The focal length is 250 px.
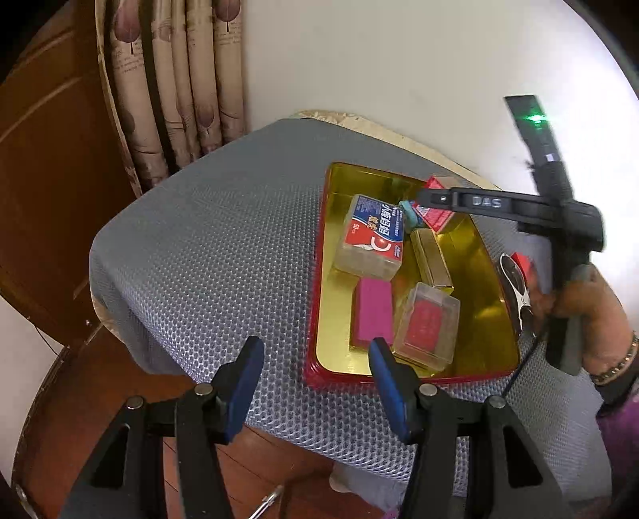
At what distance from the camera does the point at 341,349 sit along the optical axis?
7.79 inches

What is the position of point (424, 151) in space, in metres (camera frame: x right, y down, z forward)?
(0.244, -0.276, 0.458)

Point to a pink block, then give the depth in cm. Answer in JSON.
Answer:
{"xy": [373, 311], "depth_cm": 19.8}

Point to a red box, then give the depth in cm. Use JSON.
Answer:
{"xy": [524, 266], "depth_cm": 26.6}

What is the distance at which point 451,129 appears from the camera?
418mm

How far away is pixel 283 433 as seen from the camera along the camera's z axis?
0.544 ft

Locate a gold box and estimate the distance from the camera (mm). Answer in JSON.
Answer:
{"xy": [431, 260], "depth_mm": 241}

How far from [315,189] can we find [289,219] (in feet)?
0.242

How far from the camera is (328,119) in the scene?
49.8 cm

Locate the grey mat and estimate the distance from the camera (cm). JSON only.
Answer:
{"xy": [220, 238], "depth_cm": 26.0}

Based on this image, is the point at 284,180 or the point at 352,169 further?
the point at 284,180

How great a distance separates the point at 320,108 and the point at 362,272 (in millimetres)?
546

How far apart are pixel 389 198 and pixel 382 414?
251 mm

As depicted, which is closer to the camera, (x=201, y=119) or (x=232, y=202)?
(x=232, y=202)

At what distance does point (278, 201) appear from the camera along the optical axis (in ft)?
1.003

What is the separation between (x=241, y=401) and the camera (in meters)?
0.080

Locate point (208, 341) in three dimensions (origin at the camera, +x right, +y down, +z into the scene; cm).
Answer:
(-9.4, 5.8, 19.7)

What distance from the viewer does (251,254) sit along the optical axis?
0.828 feet

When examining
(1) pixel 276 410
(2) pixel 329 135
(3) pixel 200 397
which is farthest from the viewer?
(2) pixel 329 135

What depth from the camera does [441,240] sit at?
0.281m

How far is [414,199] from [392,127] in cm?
33.6
